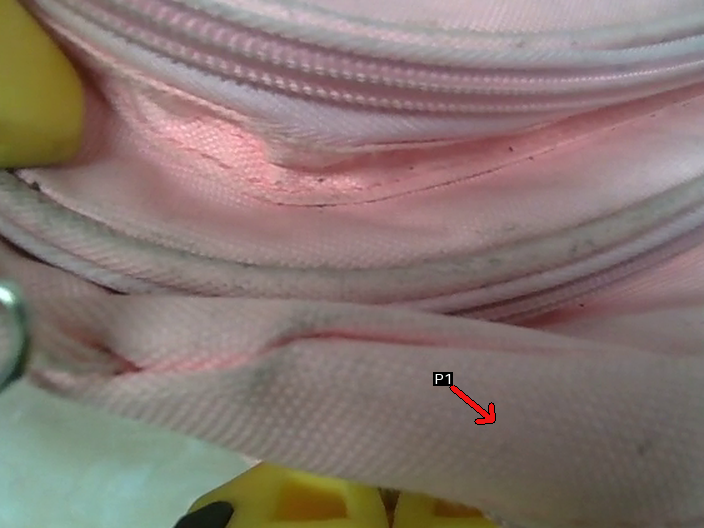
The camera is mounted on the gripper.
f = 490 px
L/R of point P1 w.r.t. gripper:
Right.
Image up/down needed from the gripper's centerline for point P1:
Up.
